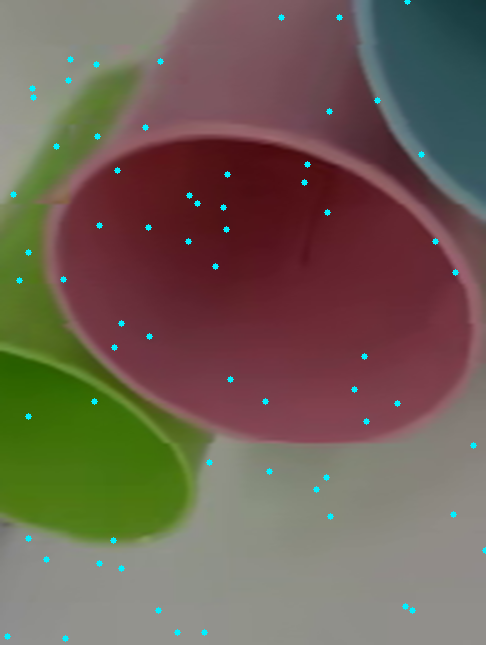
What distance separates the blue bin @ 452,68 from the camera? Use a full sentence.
The range from the camera to the blue bin @ 452,68 is 12.7 inches.
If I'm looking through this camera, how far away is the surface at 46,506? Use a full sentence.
Seen from the camera, the surface at 46,506 lies at a depth of 21.8 inches.
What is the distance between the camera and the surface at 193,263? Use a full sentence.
From the viewpoint of this photo, the surface at 193,263 is 18.2 inches away.
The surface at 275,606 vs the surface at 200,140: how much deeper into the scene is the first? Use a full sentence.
The additional distance from the camera to the surface at 275,606, beyond the surface at 200,140, is 2.9 inches.
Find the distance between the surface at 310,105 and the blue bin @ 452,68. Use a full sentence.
Taking depth into account, the surface at 310,105 and the blue bin @ 452,68 are 1.9 inches apart.
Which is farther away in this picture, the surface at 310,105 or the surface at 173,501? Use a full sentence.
Measured from the camera, the farther of the surface at 310,105 and the surface at 173,501 is the surface at 173,501.
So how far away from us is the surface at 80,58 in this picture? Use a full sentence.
From where the picture was taken, the surface at 80,58 is about 22.7 inches away.
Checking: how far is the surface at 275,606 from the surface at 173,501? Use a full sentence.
The surface at 275,606 and the surface at 173,501 sit about 3.9 inches from each other.
